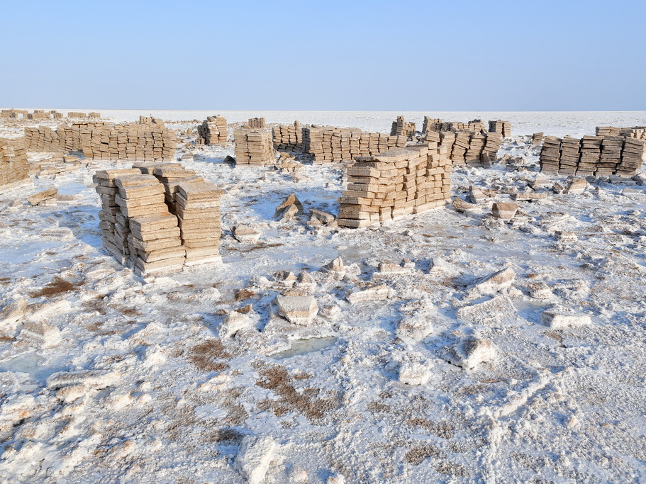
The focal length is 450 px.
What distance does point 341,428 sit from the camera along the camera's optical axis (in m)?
4.11

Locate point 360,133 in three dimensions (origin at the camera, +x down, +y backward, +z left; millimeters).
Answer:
(-5018, -21049, -1730)

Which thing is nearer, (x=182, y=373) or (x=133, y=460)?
(x=133, y=460)

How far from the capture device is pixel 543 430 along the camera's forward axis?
412 cm

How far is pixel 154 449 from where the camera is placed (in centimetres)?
378

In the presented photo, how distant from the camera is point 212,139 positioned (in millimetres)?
28648

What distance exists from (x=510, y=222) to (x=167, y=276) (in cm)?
810

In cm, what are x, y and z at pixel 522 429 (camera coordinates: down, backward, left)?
(167, -411, -178)

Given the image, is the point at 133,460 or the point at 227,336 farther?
the point at 227,336

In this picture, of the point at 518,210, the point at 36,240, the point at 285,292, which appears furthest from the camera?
the point at 518,210

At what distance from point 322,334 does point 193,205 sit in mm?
3361

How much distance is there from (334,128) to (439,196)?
12021 millimetres

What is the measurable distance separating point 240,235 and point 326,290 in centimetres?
322

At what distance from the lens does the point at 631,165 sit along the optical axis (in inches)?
681

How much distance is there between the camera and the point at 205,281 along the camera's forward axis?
24.6 ft

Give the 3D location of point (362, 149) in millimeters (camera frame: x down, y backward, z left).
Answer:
(-4289, -21176, -1806)

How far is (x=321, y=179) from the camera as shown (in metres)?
17.1

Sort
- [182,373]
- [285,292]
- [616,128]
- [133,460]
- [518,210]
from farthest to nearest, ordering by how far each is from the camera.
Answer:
[616,128], [518,210], [285,292], [182,373], [133,460]

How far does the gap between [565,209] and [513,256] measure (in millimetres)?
5129

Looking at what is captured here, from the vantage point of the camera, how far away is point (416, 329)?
583cm

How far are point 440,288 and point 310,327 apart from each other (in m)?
2.46

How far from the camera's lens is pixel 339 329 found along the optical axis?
233 inches
